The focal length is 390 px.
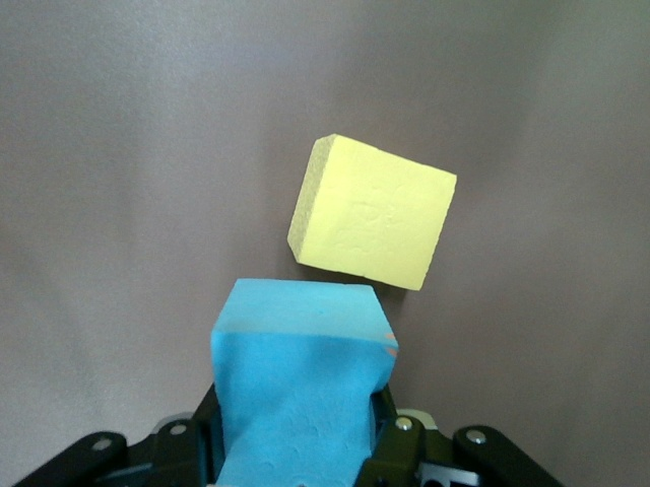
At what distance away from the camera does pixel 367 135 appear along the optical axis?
22.8 centimetres

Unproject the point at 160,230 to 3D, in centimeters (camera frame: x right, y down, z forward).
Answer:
(-9.4, -0.8, 22.2)

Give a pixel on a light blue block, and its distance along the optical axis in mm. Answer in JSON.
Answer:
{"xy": [301, 346], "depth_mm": 123}

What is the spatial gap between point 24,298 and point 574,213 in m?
0.343

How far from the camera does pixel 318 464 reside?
13.2 centimetres

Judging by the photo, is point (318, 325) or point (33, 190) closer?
point (318, 325)

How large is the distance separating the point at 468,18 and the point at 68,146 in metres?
0.230

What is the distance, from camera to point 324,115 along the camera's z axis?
22.1 centimetres

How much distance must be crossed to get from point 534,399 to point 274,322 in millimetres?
258

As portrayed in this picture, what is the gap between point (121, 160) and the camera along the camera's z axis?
0.688ft

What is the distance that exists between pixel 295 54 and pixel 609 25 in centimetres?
19.1

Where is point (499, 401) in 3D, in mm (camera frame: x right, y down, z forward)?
(128, 116, 291)

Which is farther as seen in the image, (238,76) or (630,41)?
(630,41)

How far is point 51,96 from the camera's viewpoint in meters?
0.197

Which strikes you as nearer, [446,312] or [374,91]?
[374,91]

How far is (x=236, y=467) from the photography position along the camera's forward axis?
0.130m

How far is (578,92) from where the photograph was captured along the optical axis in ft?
0.794

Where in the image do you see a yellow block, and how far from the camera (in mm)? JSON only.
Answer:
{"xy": [373, 212], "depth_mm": 178}

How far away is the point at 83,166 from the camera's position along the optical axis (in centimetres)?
20.7
